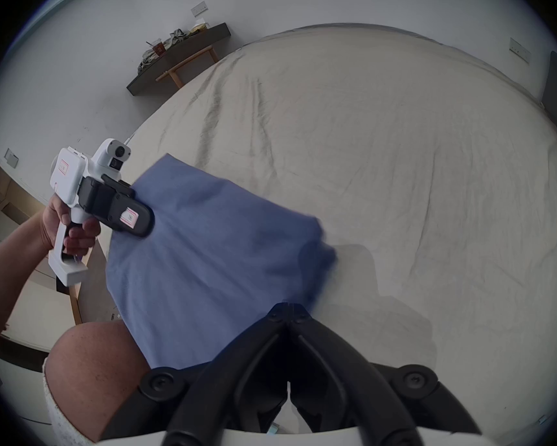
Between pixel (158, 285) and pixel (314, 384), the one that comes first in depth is pixel (314, 384).
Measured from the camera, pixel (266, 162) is twenty-one centimetres away.
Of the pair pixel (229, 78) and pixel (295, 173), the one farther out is pixel (229, 78).
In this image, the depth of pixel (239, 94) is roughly thirty-four centimetres.
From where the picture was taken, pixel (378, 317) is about eleven centimetres away.
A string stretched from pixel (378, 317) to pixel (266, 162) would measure nineteen centimetres.
